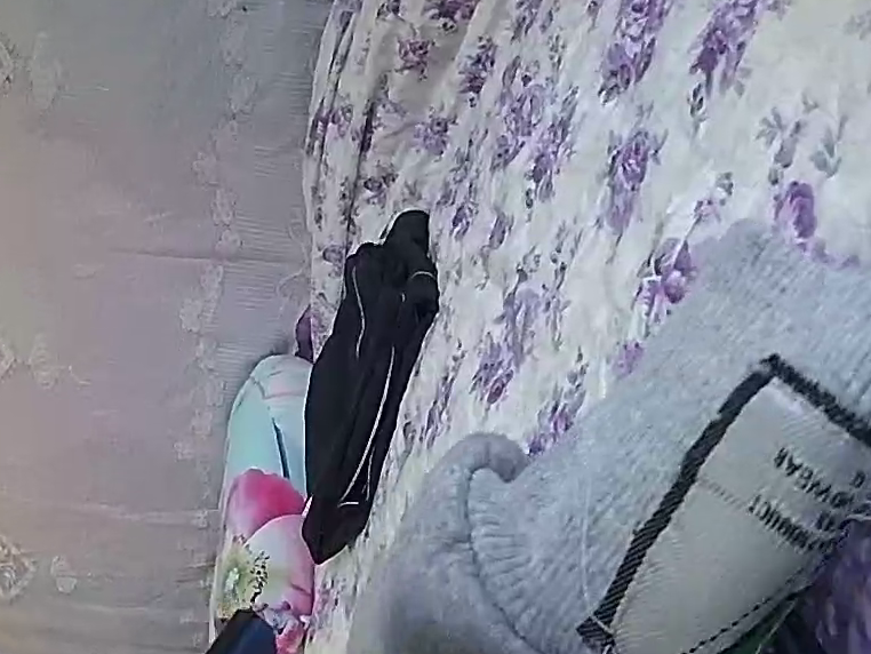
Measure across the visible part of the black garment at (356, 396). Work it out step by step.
Physical span ≈ 32.7 cm
Opposite edges: (308, 548), (416, 210)
Span in the image = √((416 - 308)² + (548 - 210)²) = 355 px
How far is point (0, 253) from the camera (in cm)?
79.9
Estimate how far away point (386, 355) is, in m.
0.55
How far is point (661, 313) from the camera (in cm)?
19.7
